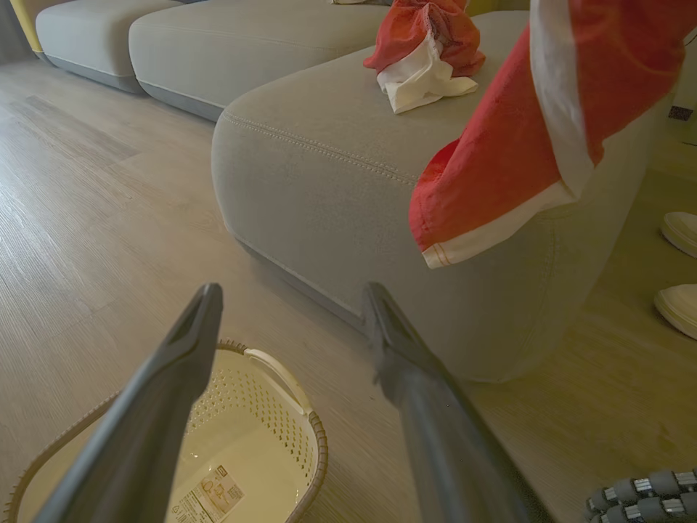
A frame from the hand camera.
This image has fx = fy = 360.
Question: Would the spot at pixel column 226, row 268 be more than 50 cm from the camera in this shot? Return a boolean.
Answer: true

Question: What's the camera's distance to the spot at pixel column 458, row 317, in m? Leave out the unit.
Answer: 0.408

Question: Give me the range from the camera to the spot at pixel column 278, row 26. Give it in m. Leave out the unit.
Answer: 0.935

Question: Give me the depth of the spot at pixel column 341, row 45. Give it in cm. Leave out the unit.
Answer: 85.4

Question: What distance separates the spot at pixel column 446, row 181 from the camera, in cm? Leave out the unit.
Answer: 28.7

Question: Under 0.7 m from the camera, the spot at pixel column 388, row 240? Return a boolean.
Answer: true

